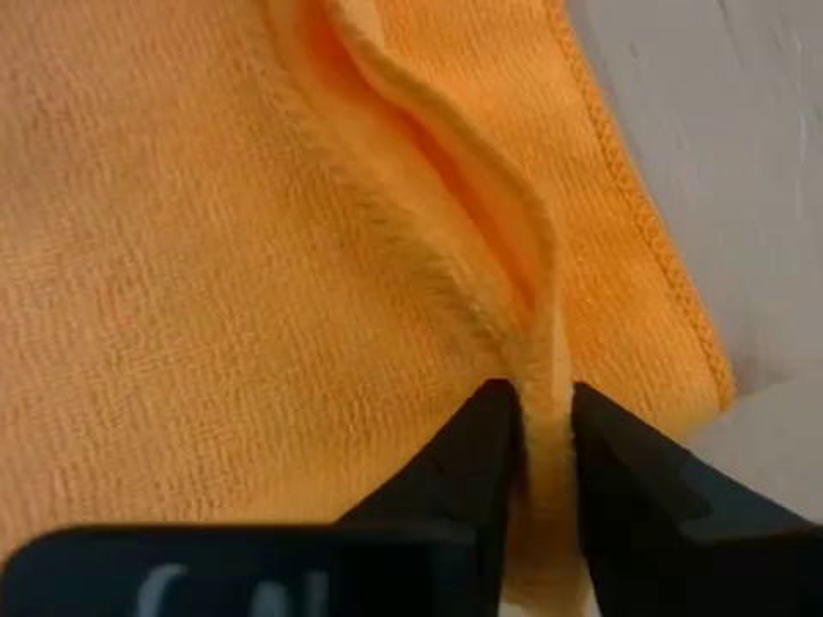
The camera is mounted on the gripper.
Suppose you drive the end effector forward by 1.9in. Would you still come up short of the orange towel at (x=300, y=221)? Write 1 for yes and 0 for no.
0
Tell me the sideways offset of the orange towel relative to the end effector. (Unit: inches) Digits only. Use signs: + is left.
2.0
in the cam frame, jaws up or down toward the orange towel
up
